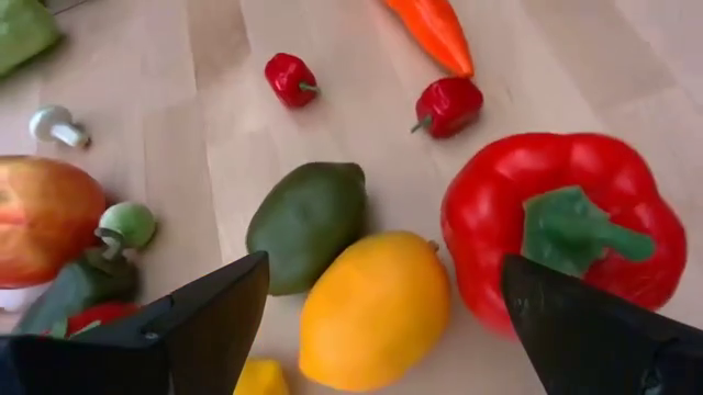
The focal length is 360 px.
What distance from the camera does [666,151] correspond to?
190 mm

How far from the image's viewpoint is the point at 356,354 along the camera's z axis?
0.138 meters

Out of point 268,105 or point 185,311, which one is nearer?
point 185,311

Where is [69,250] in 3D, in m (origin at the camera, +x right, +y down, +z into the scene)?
(-0.168, 0.029, 0.207)

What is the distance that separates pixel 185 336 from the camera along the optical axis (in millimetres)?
64

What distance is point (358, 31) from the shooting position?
0.266 metres

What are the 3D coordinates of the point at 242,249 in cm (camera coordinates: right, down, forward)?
(-7.0, 3.0, 22.0)

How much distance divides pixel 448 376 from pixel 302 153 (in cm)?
15.7

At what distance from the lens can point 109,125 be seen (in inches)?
11.21

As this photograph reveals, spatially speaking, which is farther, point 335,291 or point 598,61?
point 598,61

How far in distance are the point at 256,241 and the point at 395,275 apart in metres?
0.072

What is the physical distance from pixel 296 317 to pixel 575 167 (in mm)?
153

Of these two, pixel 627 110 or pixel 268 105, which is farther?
pixel 268 105

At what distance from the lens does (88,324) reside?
6.88 inches

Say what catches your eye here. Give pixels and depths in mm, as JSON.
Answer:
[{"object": "green lime", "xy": [308, 223], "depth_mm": 168}]

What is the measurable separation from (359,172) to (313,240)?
0.048 m

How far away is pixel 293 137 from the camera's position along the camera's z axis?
0.796 feet

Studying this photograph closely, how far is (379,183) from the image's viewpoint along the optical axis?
0.217 metres
